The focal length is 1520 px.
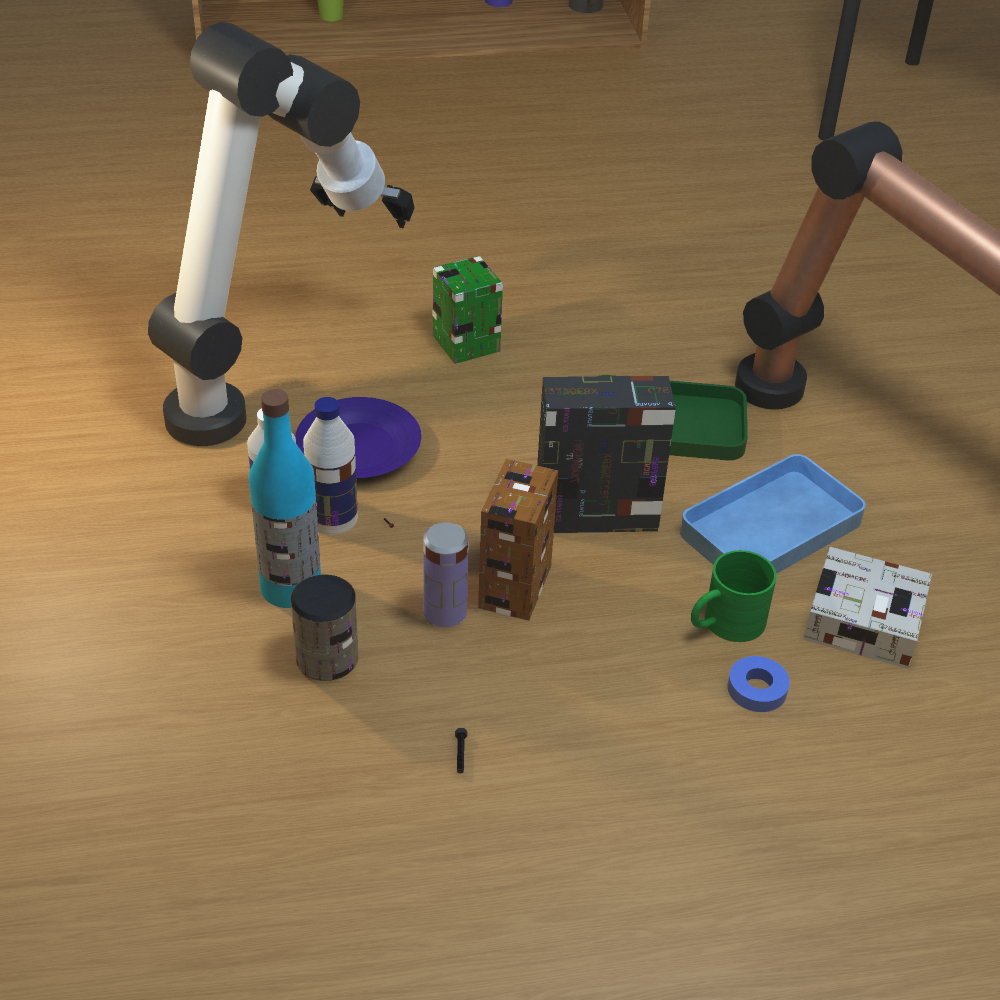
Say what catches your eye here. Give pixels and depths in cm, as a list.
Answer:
- can (325, 627): 172.3 cm

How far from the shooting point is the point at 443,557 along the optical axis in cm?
177.1

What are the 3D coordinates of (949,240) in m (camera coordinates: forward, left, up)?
(1.828, -0.540, 0.312)

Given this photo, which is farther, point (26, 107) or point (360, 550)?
point (26, 107)

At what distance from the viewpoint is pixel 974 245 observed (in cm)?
181.1

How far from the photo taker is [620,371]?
2.247 m

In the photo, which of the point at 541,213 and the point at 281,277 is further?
the point at 541,213

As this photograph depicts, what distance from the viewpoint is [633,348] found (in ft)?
7.511

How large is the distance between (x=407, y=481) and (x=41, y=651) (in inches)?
20.75

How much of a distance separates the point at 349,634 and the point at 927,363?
3.402 feet

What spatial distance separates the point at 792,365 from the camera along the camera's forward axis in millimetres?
2173

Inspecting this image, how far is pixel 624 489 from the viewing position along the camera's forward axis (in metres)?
1.941

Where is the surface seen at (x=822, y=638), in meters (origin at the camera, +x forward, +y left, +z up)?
(1.848, -0.391, -0.168)

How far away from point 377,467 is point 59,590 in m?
0.446

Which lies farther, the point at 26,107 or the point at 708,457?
the point at 26,107

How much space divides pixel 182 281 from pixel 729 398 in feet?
2.586

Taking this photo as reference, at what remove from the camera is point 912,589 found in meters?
1.859

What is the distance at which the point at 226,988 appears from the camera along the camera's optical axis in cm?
149.5
